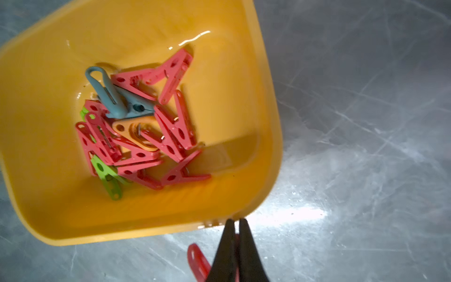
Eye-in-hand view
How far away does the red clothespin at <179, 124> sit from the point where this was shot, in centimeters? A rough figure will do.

16 centimeters.

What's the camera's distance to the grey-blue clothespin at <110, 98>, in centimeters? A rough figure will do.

15 centimeters.

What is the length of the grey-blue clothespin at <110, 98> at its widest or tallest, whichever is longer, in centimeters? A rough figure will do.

5 centimeters.

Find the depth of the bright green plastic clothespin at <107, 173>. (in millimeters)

184 millimeters.

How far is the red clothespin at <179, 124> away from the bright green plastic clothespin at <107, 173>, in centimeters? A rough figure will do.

11 centimeters.

